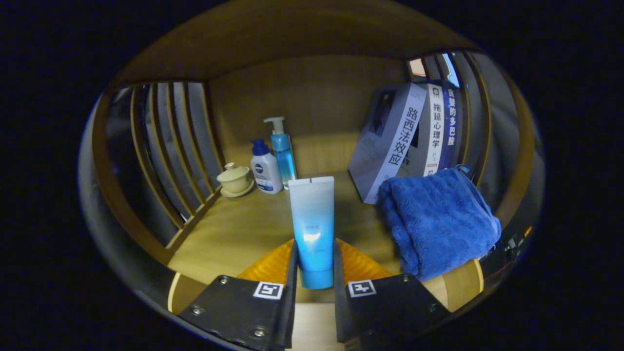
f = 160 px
**Sorting objects by depth in ascending order, with depth measured from the camera, which comes first, the dark blue cap at x=259, y=148 or the blue tube?**
the blue tube

**Looking at a transparency of this image from the side where it reads correctly, is the folded blue towel at x=438, y=219 to the right or left?**
right

**Which of the blue tube or the dark blue cap at x=259, y=148 leaves more empty space between itself and the bottom of the image?**
the dark blue cap

